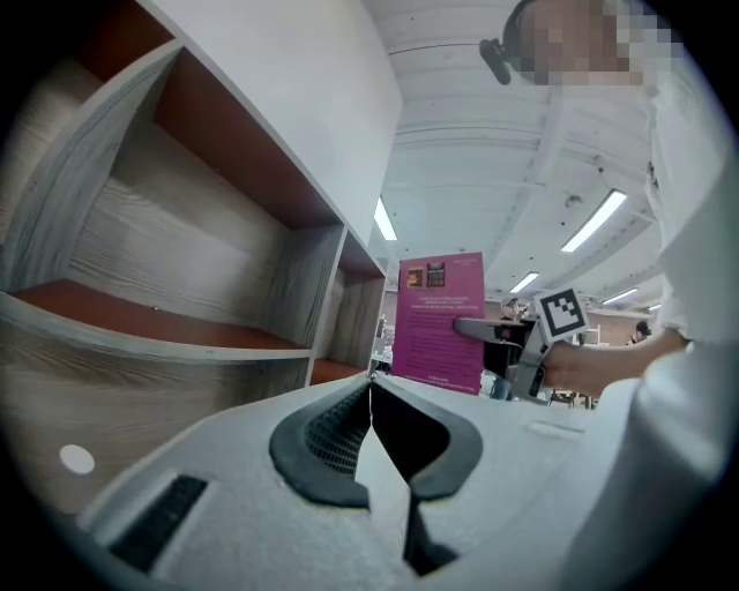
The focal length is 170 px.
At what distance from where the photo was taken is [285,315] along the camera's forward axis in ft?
0.896

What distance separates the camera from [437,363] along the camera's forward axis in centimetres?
27.5

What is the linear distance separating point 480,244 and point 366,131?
10.032 ft

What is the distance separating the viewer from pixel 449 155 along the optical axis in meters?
1.435

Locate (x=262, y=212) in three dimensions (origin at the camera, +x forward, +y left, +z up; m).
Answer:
(0.262, 0.189, 0.141)

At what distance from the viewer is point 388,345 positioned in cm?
261.9

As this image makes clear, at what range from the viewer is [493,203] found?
188.5cm

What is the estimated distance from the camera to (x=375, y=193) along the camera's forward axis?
0.706 metres

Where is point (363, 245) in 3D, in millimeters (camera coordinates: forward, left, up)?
(351, 15, 99)

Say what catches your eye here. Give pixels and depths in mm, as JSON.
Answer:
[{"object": "book", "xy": [439, 318], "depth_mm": 287}]

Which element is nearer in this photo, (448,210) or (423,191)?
(423,191)

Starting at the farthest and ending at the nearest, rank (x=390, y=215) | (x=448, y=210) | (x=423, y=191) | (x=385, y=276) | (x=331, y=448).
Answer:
1. (x=390, y=215)
2. (x=448, y=210)
3. (x=423, y=191)
4. (x=385, y=276)
5. (x=331, y=448)

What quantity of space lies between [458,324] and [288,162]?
1.055 feet

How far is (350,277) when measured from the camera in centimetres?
54.6

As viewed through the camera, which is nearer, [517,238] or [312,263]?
[312,263]

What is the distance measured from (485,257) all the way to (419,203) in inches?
79.12

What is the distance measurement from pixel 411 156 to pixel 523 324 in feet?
6.751

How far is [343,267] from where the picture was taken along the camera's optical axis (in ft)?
1.602
